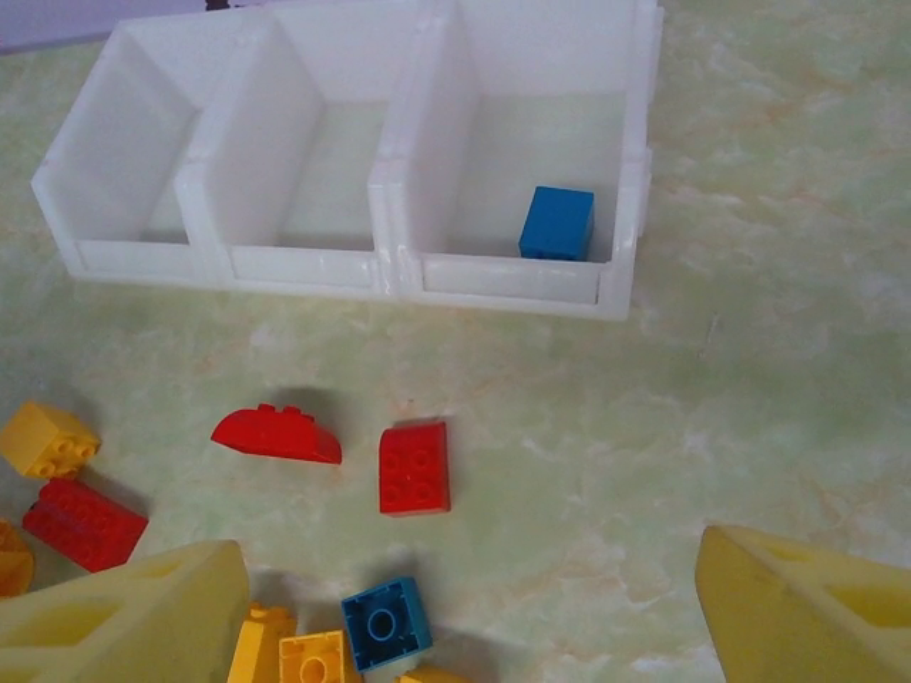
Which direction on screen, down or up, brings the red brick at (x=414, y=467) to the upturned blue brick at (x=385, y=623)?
Down
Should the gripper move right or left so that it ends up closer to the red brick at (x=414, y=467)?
Left
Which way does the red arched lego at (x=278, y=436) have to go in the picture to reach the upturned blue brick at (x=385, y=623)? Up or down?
Down
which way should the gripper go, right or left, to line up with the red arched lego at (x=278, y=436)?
Left
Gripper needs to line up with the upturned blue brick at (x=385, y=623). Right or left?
Left
